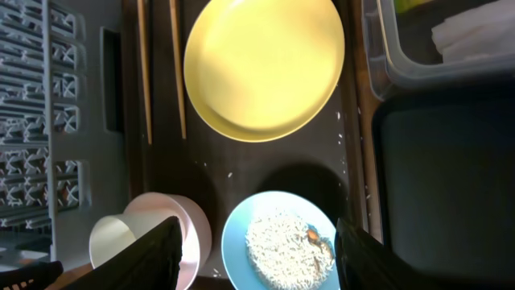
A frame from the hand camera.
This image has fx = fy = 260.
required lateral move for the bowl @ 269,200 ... Right
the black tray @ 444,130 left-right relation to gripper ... Right
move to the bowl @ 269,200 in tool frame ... 14 mm to the right, 103 mm down, 160 mm forward
